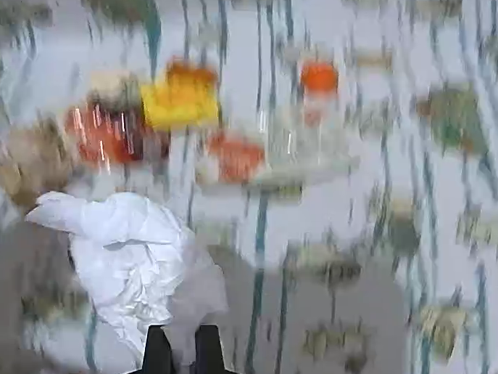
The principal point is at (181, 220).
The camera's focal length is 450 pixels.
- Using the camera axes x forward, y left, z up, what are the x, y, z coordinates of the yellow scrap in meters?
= 0.343, 0.002, 0.096
